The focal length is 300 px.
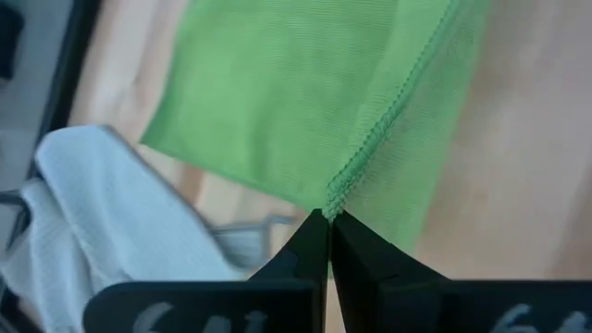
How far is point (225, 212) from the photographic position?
0.267 m

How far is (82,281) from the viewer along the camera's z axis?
31.5 cm

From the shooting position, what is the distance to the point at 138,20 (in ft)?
1.076

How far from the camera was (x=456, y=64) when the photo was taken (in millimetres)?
200

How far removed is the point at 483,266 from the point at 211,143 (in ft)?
0.761

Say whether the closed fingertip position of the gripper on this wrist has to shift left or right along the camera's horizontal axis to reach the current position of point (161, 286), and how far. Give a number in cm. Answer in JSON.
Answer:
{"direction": "left", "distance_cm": 2.6}

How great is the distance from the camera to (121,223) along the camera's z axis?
30.8cm

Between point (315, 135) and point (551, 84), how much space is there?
0.153 metres

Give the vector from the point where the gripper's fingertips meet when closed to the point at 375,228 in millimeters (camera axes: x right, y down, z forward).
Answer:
(44, 23, 104)

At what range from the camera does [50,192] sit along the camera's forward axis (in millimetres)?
329

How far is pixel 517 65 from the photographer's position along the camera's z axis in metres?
0.188

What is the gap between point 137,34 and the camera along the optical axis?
327mm

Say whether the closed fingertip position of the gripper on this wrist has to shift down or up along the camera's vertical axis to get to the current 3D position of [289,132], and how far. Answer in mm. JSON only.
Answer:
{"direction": "up", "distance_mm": 49}

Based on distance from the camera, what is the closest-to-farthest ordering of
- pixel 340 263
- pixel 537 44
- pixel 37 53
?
1. pixel 340 263
2. pixel 537 44
3. pixel 37 53

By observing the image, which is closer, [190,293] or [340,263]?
[190,293]

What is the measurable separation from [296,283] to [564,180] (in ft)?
0.690

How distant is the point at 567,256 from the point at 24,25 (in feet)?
1.963

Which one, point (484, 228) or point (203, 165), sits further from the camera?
point (203, 165)

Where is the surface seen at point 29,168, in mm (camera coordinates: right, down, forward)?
(-326, -1, 358)

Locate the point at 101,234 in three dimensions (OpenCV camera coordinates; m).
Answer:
(-0.209, 0.069, 0.315)

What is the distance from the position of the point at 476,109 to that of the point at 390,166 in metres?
0.066

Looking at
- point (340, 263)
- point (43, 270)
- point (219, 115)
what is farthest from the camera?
point (43, 270)

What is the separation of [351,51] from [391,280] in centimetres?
20.5

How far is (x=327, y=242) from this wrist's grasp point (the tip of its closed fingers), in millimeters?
28

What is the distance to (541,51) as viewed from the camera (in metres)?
0.183

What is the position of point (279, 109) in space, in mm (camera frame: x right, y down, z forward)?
(-16, -50, 249)

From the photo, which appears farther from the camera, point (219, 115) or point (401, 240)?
point (219, 115)
